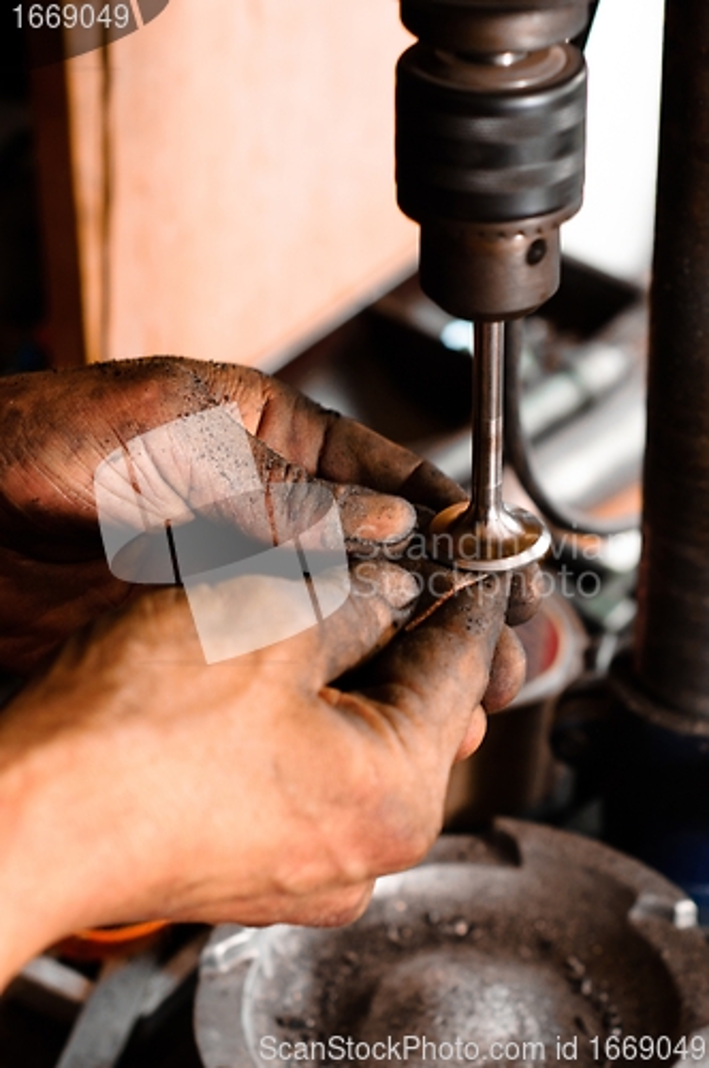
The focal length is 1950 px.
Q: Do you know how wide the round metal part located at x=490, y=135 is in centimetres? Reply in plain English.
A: About 4.8 cm across.
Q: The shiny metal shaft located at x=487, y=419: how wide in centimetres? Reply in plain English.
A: About 0.8 cm across.
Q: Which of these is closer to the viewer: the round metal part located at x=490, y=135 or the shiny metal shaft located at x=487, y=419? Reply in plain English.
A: The round metal part.
